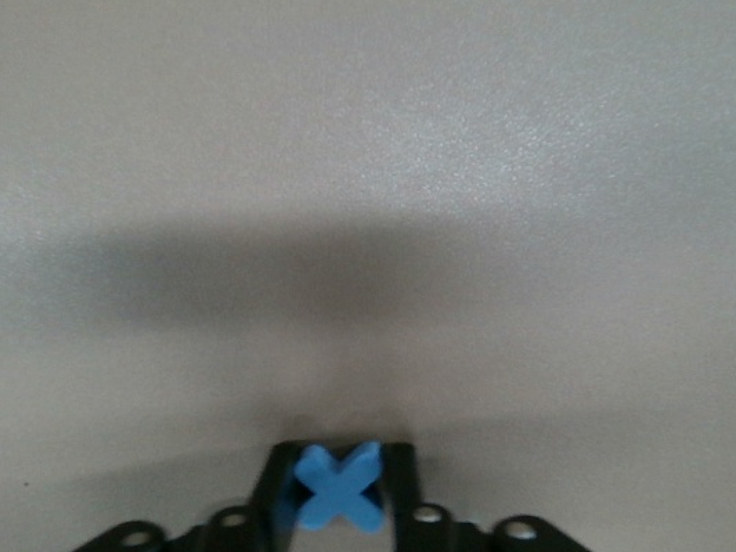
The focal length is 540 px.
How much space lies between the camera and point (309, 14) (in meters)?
0.141

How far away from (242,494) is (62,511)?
5.4cm

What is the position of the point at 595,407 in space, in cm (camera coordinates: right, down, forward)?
(6.5, 3.7, 15.0)

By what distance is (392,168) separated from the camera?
144 millimetres

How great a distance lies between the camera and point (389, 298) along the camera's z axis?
0.148 m

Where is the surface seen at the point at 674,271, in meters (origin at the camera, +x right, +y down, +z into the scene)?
(0.084, -0.001, 0.145)

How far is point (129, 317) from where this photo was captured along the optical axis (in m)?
0.151

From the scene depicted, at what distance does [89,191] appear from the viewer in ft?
0.483

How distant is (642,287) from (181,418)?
13.5 cm

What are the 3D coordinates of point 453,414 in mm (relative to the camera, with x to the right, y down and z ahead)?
(24, 39, 151)

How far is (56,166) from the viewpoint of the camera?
14.7cm

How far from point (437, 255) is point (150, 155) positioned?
0.271 ft

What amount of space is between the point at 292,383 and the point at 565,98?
0.108 metres

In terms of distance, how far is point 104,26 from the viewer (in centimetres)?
14.3

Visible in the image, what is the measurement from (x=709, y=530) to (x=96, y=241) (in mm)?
194

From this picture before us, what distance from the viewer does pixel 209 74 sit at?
0.469ft

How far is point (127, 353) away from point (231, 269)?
39 millimetres

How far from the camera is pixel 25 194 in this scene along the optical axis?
148 millimetres
